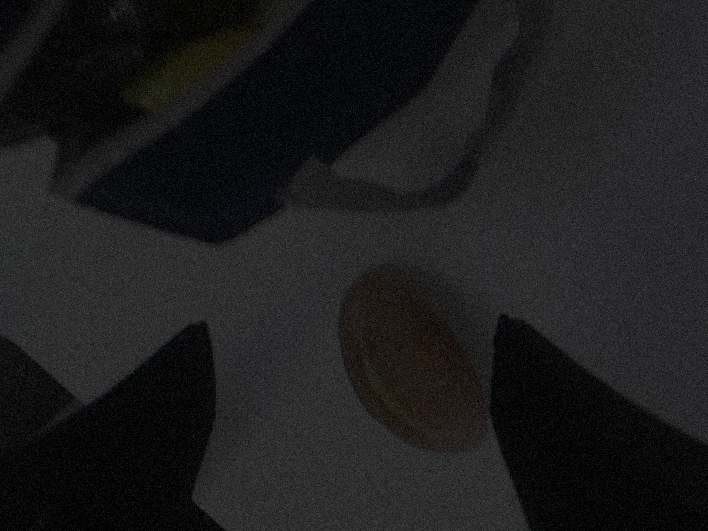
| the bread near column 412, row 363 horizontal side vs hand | Right |
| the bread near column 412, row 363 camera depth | 29 cm |
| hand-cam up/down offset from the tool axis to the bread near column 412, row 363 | Down: 10 cm |
